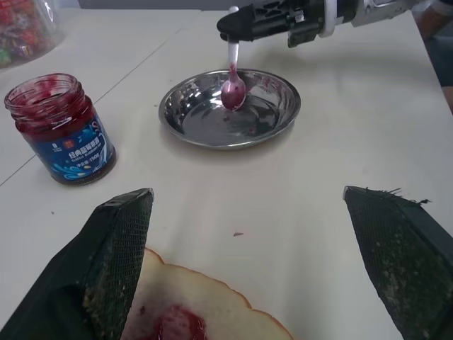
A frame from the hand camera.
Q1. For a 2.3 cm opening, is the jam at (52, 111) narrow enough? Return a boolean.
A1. false

